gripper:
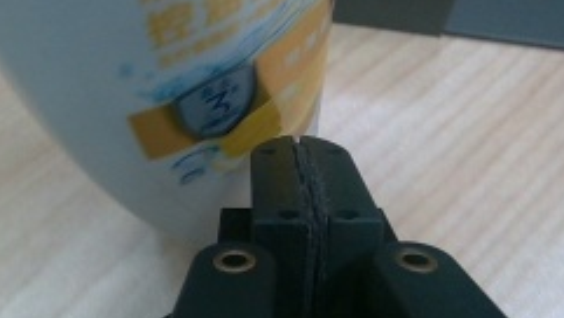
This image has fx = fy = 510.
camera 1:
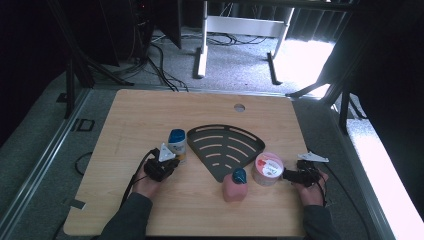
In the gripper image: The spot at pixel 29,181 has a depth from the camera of one hundred forty-two millimetres.
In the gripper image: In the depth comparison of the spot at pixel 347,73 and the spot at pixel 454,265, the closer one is the spot at pixel 454,265.
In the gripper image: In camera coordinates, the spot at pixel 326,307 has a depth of eighty-two millimetres.
